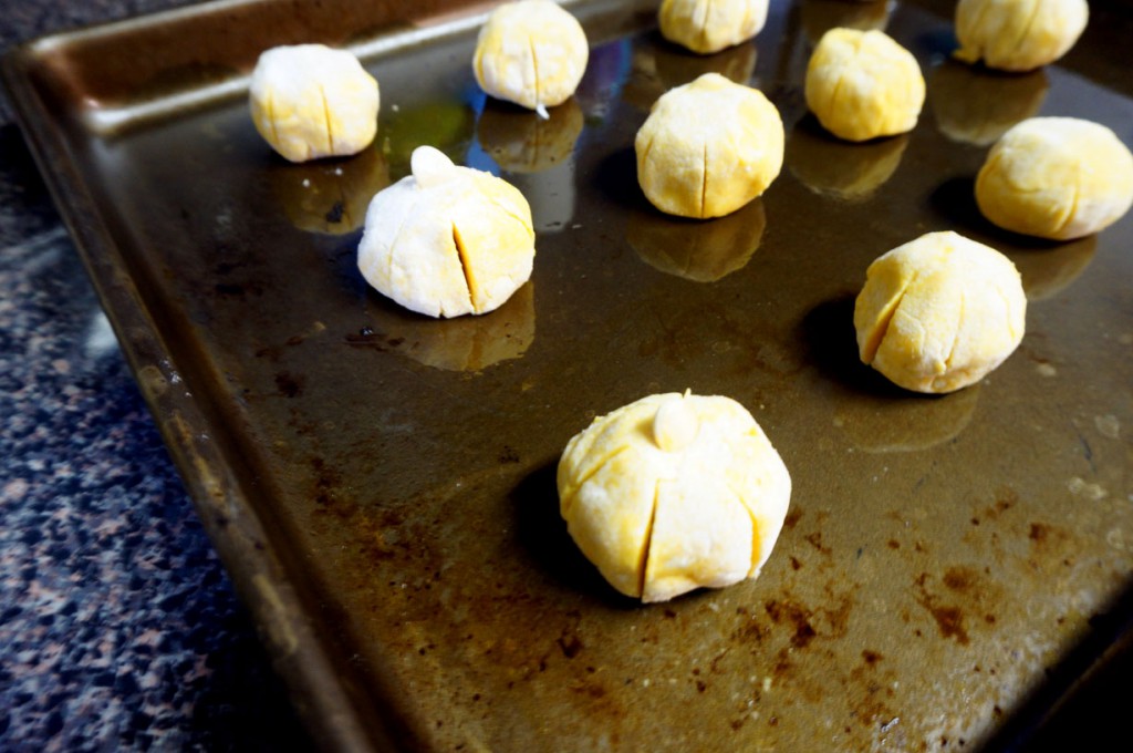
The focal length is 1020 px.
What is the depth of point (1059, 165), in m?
0.318
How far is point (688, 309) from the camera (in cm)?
31.2
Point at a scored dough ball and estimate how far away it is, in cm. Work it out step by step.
Pixel: (673, 495)
Edges: (560, 497), (789, 492)
Size in pixels = sqrt((789 - 560)^2 + (497 - 492)^2) = 229 px
Physical size: about 5.3 cm
Distance from the camera = focal length * physical size / size in pixels = 1020 * 5.3 / 229 = 23.6 cm
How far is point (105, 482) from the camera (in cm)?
26.0
